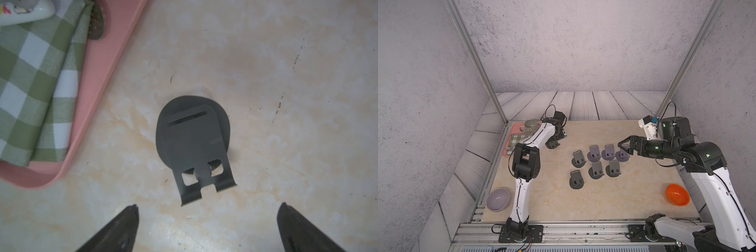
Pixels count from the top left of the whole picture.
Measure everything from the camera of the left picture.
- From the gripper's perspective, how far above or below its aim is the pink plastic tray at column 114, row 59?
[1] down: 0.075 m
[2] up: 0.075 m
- [2]
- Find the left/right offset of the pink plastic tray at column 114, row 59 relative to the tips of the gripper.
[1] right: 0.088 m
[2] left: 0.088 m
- [2]
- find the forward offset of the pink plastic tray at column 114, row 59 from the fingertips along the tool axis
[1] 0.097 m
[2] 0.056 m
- [1]
